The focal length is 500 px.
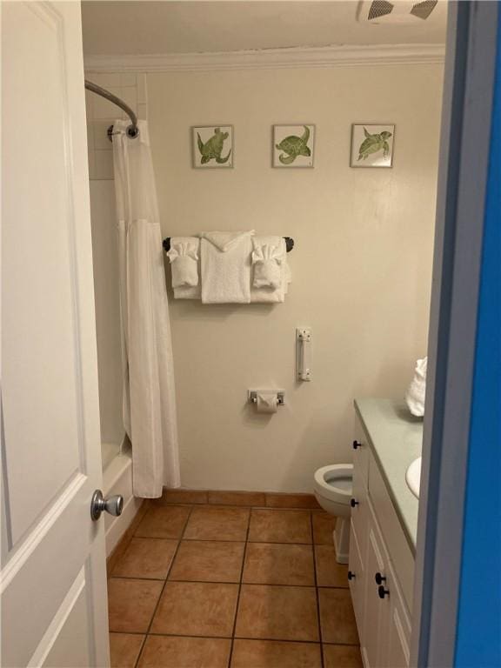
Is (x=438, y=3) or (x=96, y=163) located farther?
(x=96, y=163)

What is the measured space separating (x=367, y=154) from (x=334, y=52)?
0.51 m

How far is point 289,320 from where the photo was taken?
2.71 m

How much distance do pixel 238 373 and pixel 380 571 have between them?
1.48 metres

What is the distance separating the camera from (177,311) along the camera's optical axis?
2.75 metres

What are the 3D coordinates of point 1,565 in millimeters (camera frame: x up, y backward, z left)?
(-339, -734, 364)

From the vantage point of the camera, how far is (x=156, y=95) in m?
2.58

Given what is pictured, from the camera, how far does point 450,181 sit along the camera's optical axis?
0.51 meters

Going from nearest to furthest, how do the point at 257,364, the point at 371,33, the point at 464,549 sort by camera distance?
the point at 464,549, the point at 371,33, the point at 257,364

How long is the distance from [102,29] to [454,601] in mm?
2516

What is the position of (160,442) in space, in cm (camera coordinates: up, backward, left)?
(-55, -256, 46)

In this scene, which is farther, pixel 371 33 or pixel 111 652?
pixel 371 33

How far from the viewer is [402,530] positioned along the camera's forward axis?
1.19 metres

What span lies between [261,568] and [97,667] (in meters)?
1.31

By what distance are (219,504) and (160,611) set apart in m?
0.87

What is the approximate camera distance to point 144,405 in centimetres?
249

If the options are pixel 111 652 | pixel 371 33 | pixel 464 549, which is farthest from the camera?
pixel 371 33

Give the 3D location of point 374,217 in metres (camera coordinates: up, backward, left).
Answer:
(0.60, -2.59, -0.64)

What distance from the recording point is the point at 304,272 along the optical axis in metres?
2.65

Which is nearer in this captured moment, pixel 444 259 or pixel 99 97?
pixel 444 259

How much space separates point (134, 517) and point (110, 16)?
2.39 metres

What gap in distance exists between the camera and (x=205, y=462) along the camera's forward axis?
289 cm

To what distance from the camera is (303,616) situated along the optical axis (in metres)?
2.05
